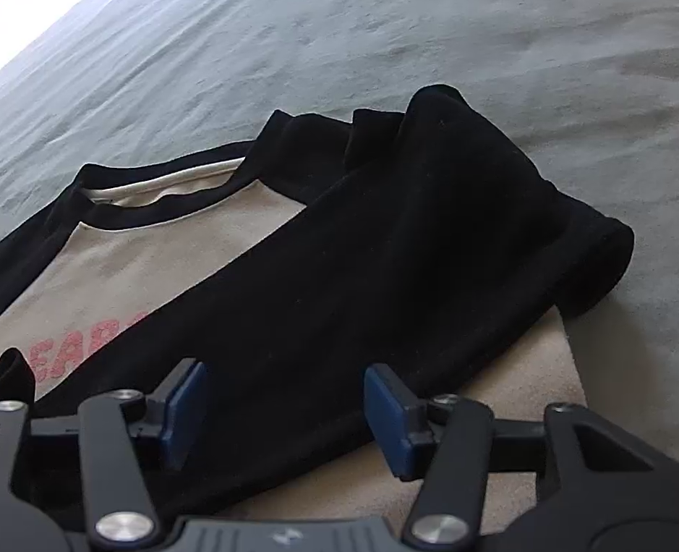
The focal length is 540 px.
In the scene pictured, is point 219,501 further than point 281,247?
No

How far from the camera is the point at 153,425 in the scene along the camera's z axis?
0.320 feet

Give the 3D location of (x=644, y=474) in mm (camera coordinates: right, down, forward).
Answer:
(48, 31, 70)

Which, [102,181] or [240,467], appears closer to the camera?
[240,467]

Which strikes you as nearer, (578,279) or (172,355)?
(578,279)

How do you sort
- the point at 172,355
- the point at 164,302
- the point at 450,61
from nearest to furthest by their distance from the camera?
1. the point at 172,355
2. the point at 164,302
3. the point at 450,61

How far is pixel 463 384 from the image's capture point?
192 mm

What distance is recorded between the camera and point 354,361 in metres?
0.215

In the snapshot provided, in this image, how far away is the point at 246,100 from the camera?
38.2 cm

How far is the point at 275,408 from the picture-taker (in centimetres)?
21.3

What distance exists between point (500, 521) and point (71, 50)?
0.727 meters

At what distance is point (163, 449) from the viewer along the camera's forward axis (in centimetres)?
9.5

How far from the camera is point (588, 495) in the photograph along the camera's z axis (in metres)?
0.067

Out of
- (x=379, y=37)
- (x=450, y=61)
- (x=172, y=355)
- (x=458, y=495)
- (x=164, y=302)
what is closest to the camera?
(x=458, y=495)

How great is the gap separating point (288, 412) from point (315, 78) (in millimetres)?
261

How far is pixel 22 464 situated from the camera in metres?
0.072

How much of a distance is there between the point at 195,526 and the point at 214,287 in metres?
0.203

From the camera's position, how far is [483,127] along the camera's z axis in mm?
250

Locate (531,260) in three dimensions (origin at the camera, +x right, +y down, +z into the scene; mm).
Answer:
(78, -6, 210)

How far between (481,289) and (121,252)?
209mm

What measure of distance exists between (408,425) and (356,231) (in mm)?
157

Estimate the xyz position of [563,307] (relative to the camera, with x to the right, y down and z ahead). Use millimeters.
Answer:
(92, 14, 206)
